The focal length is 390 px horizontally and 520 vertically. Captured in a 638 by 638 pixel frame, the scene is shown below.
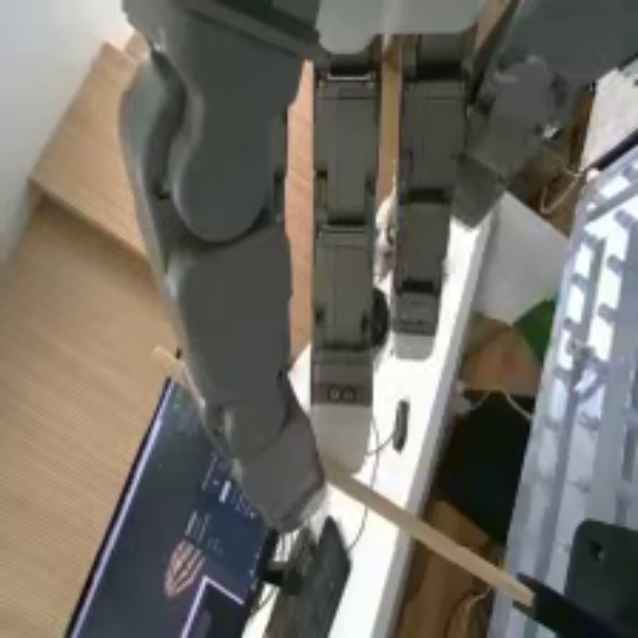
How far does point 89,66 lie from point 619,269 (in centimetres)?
293.4

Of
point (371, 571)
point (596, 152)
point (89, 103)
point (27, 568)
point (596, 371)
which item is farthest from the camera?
point (89, 103)

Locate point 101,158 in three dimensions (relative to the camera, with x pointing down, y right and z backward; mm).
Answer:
(-729, -1347, -2350)

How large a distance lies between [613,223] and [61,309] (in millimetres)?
2767

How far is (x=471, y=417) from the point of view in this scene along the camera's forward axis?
909 millimetres

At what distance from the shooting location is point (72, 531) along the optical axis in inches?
86.48

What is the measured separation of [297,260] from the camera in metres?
2.607

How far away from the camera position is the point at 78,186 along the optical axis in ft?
7.576

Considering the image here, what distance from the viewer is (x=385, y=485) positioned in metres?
0.582

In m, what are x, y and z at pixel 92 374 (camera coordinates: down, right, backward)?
(0.260, -1.390, -2.338)

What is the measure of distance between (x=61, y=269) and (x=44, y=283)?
0.372 ft

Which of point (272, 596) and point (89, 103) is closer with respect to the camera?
point (272, 596)

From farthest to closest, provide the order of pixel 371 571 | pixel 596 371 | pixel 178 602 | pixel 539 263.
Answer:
pixel 178 602, pixel 539 263, pixel 371 571, pixel 596 371

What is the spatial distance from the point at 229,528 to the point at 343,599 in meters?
0.316

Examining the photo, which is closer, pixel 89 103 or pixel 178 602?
pixel 178 602

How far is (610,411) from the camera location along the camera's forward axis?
199mm

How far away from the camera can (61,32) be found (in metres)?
2.053

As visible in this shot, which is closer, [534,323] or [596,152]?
[596,152]

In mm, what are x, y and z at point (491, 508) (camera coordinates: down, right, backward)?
(268, 313, -722)

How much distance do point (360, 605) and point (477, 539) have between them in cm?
106.8

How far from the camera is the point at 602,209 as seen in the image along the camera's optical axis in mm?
250

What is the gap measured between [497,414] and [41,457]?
247.5 cm

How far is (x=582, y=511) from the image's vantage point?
0.189 meters
